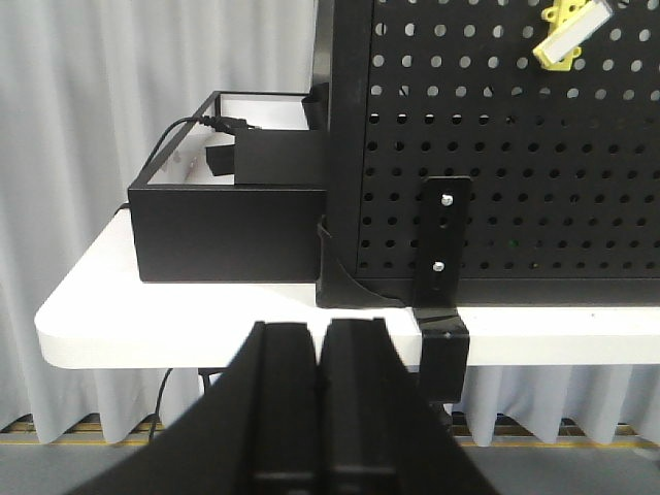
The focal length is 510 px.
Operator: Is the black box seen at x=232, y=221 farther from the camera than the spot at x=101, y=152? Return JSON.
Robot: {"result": false}
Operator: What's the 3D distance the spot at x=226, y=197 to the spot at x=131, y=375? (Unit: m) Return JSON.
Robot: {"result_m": 1.072}
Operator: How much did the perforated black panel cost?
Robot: Can't tell from the photo.
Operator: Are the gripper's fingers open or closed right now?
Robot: They look closed.
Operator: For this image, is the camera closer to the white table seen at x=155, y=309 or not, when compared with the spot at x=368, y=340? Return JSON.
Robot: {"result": false}
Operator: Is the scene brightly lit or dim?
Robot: Brightly lit.
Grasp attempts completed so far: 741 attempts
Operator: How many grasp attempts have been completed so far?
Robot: So far, 741 grasp attempts have been completed.
